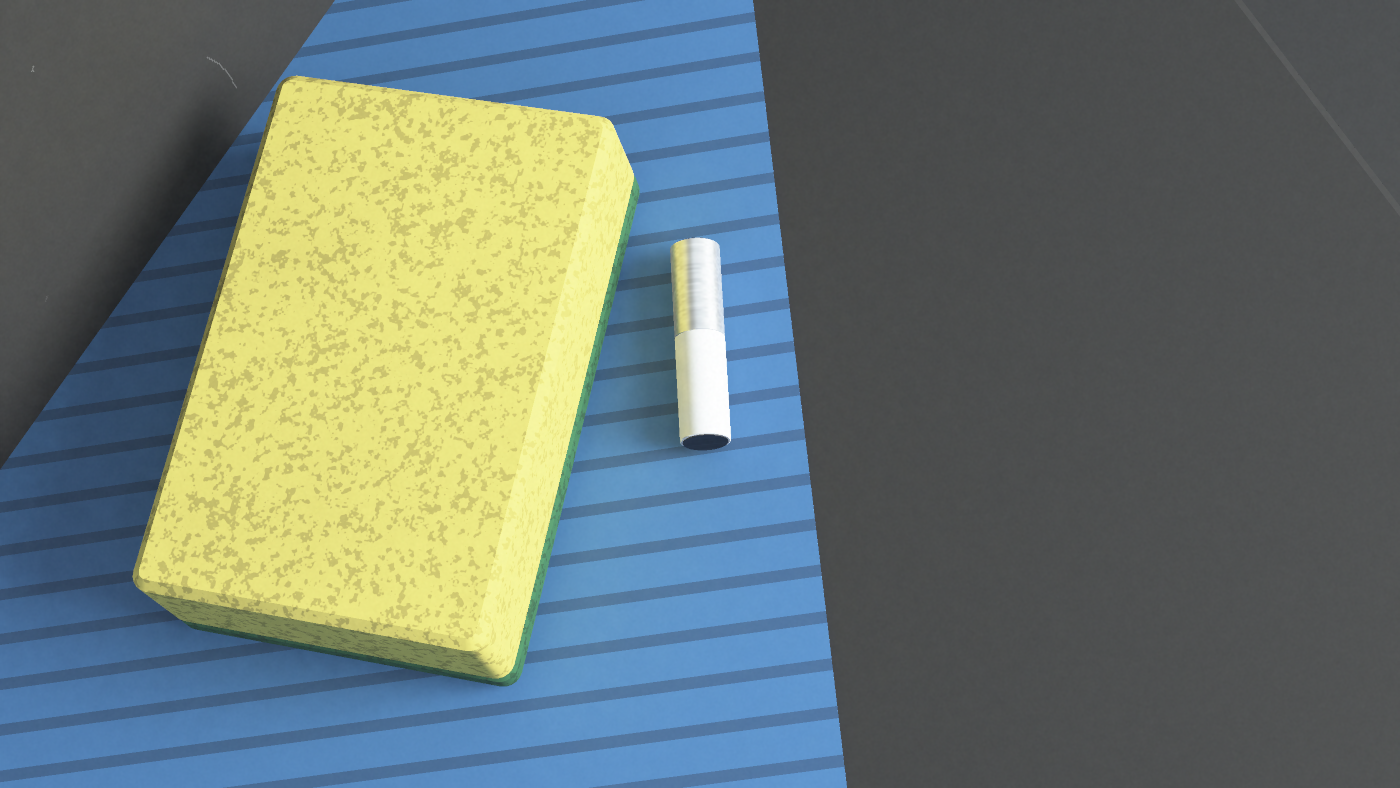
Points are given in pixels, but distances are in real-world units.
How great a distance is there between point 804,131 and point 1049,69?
54 millimetres

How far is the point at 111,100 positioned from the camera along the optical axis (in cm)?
52.2

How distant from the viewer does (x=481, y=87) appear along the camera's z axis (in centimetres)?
56.6

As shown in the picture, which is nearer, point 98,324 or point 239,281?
point 239,281

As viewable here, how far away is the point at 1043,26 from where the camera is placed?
550 millimetres

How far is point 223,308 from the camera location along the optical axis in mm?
521

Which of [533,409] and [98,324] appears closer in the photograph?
[533,409]

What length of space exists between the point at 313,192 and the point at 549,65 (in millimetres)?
68

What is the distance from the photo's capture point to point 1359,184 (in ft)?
1.728

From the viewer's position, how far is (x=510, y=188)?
1.706ft

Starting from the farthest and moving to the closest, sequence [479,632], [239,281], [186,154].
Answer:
[186,154] → [239,281] → [479,632]

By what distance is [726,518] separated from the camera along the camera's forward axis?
0.523m

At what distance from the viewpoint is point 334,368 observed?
0.512 metres

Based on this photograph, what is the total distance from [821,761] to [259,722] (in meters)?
0.116

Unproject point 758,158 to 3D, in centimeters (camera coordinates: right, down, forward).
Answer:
(1.3, -5.1, 55.0)

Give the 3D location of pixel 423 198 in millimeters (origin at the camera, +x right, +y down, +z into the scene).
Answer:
(-57, -40, 522)

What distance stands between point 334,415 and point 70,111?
0.266 feet

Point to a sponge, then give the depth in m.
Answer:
(393, 379), 0.509 m
